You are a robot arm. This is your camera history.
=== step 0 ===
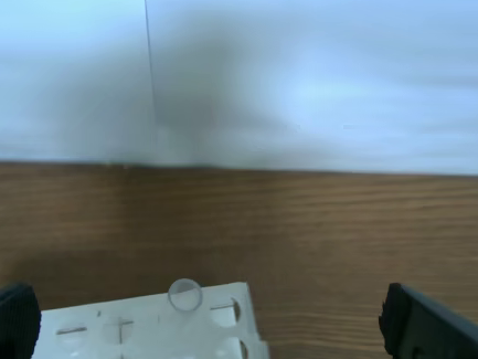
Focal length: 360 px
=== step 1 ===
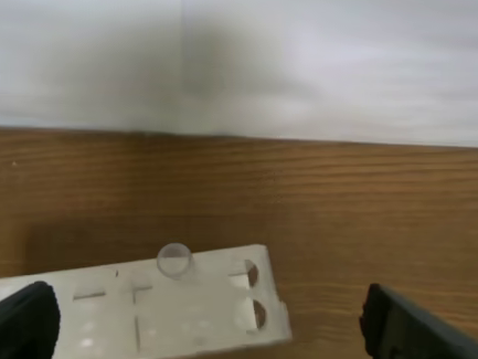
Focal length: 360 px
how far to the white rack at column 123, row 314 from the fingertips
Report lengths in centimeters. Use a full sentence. The gap from the gripper tips to the white rack at column 123, row 314 is around 11 centimetres.
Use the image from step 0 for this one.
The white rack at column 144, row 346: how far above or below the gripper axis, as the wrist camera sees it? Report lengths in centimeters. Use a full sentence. In the end effector frame, the vertical misalignment between the approach axis and the white rack at column 144, row 346 is 9 centimetres down.
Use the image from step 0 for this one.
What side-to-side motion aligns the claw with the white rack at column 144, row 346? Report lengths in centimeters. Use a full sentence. To line the gripper up with the white rack at column 144, row 346, it needs to move 4 centimetres left.
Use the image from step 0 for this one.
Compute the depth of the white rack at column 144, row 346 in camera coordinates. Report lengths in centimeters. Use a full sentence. The range from the camera to the white rack at column 144, row 346 is 19 centimetres.
